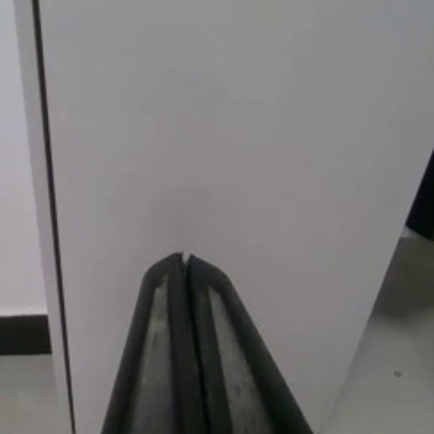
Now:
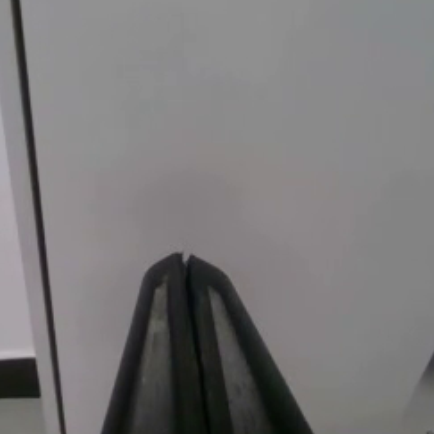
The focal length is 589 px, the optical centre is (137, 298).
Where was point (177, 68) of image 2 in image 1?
[159, 14]
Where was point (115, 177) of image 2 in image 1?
[110, 107]
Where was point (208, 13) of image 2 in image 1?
out of view
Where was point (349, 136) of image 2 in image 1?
[299, 73]
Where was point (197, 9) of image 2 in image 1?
out of view
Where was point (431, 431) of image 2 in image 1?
[397, 369]
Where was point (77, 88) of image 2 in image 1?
[80, 29]
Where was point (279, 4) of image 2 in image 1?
out of view
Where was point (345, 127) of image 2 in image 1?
[296, 65]
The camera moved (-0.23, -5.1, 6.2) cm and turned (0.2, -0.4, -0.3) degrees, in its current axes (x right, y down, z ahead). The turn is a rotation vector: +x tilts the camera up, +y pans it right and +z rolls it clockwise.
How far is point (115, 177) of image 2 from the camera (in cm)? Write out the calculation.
Same point in image 1: (110, 107)
Lens distortion: small
Without the rotation = (110, 107) rotated by (-0.2, 0.4, 0.3) degrees = (115, 109)
Disparity in y = 109 - 177 = -68 px
Pixels from centre = 109 - 298 = -189 px
Depth = (focal length * move down - pixels from centre * move ahead) / disparity = (589 * (-5.1) - (-189) * 6.2) / (-68) = (-3003.9 - (-1171.8)) / (-68) = -1832.1 / (-68) = 26.9 cm
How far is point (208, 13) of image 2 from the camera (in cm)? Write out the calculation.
Same point in image 1: out of view, so can't triangulate
Depth ≈ 22.3 cm
